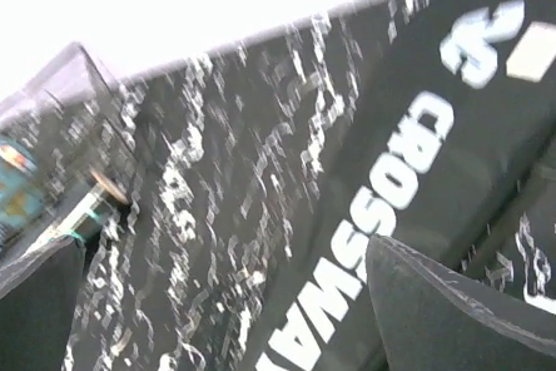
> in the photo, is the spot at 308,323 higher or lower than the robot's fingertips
The spot at 308,323 is lower in the photo.
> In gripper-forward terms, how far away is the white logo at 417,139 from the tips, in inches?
Around 11.6 inches forward.
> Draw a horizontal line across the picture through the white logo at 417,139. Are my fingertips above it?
No.
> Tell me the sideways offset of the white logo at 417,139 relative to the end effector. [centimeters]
I'd say 20.4 centimeters right.
